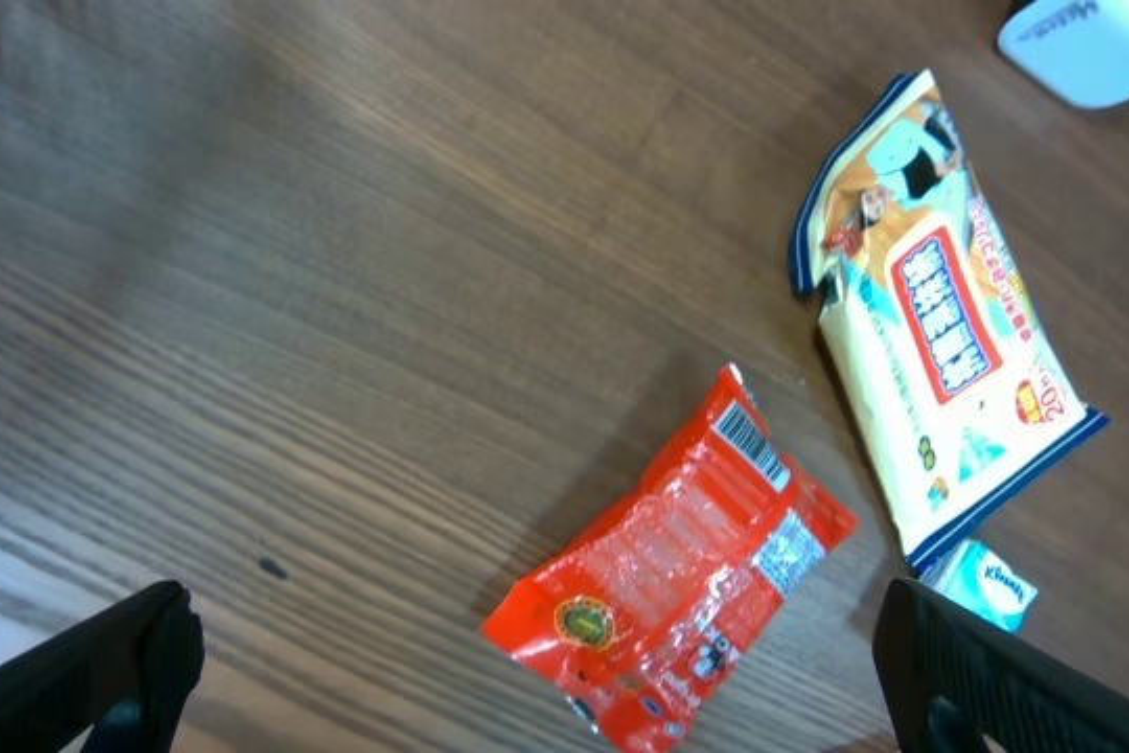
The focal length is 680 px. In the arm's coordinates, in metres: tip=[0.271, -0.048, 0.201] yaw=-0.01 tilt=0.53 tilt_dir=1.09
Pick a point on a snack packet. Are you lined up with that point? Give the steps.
Snack packet: pixel (632, 620)
Where the gripper would land: (412, 455)
Gap right in the picture ≈ 0.097 m
Gap up in the picture ≈ -0.073 m
Picture right, in the arm's axes = (cos(yaw), sin(yaw)) = (cos(-0.01), sin(-0.01)) = (1.000, -0.010)
Picture up, in the arm's axes = (-sin(yaw), cos(yaw)) = (0.010, 1.000)
Move = gap right * picture right + gap up * picture up = 0.097 * (1.000, -0.010) + (-0.073) * (0.010, 1.000) = (0.096, -0.074) m
Goal = tip + move = (0.271, -0.048) + (0.096, -0.074) = (0.367, -0.122) m
Distance to move = sqrt(0.096^2 + (-0.074)^2) = 0.121 m
Lined up (within 0.02 m)? 0.121 >= 0.02, so no
